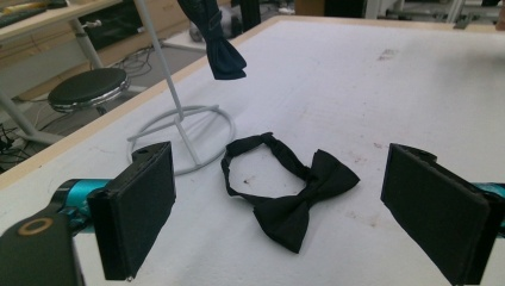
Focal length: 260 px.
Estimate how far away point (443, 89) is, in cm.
34.2
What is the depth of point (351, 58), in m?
0.445
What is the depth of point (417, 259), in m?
0.185
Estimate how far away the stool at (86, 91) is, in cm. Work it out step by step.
Physical size ≈ 28.9 cm
Endpoints: (51, 91), (122, 91)
Apparent size = 122 − 51 = 71 px
Distance = focal length × physical size ÷ apparent size = 260 × 28.9 ÷ 71 = 105.8 cm
